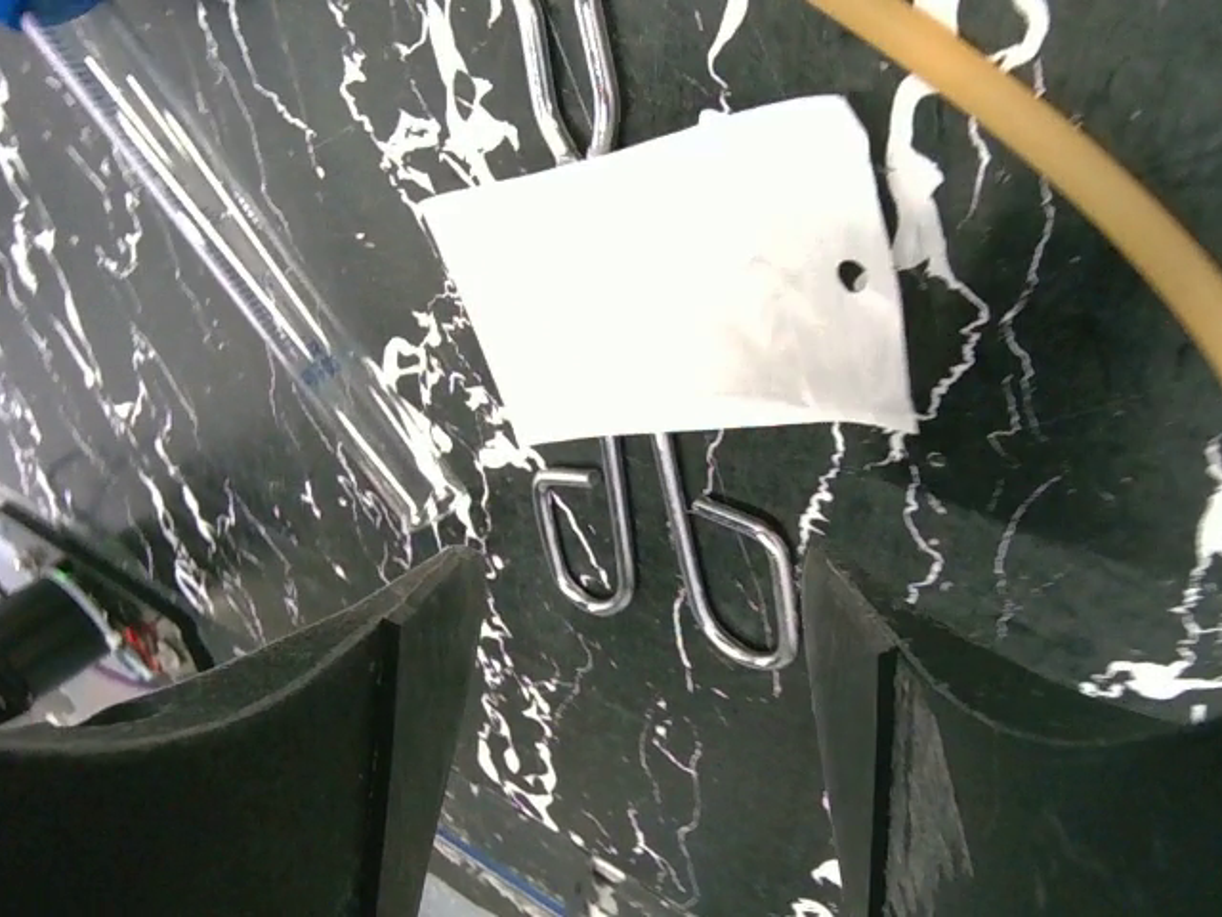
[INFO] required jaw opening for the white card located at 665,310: 6 centimetres.
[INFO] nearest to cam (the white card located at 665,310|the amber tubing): The amber tubing.
